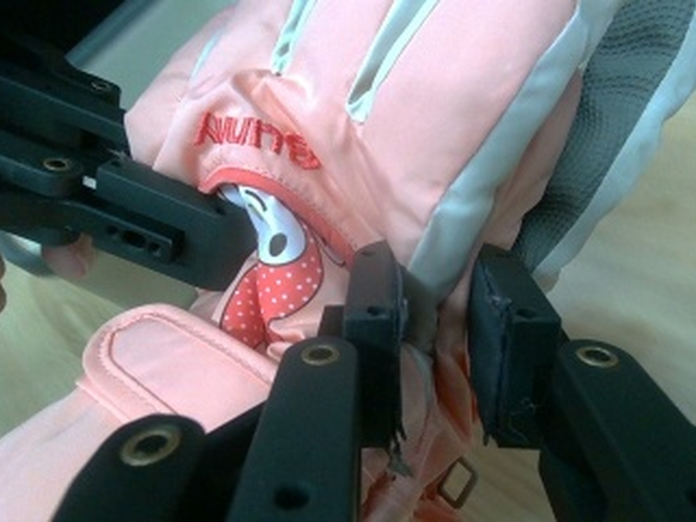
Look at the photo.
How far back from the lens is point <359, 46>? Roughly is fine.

It's about 9 cm away.

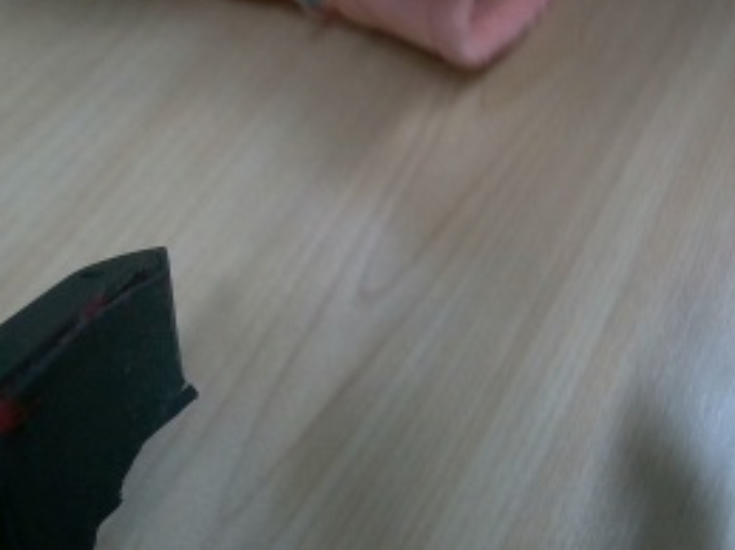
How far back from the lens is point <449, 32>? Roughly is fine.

It's about 15 cm away.

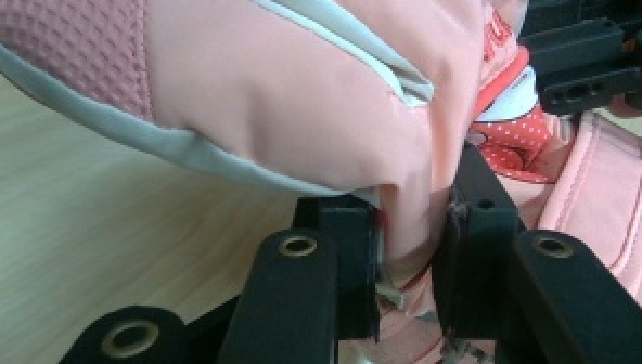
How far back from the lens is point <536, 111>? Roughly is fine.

It's about 10 cm away.

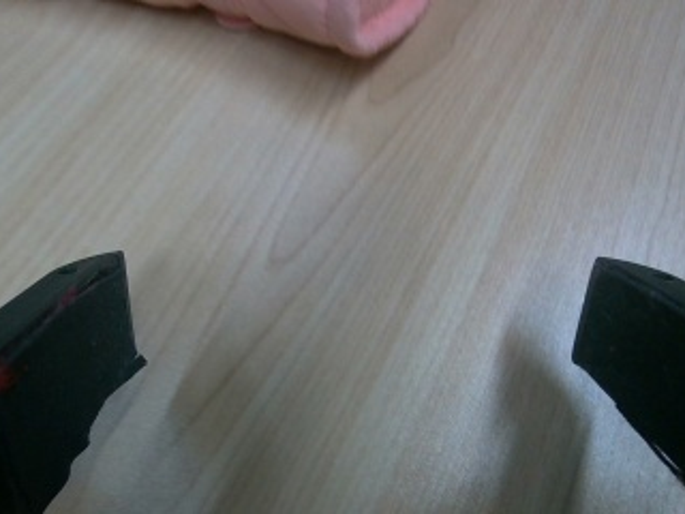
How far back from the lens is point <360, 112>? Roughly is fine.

It's about 14 cm away.

